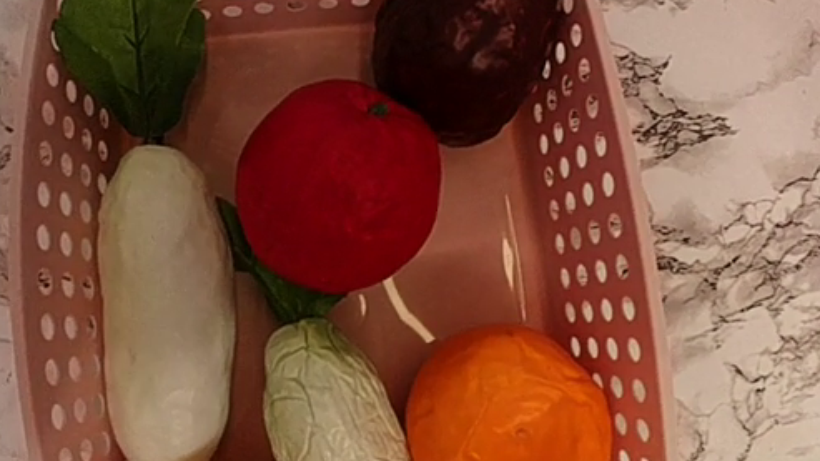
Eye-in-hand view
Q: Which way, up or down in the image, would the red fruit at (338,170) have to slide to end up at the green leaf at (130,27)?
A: Up
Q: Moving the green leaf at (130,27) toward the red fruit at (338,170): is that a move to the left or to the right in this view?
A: Right
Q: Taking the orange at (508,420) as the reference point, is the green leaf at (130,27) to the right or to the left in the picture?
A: Left
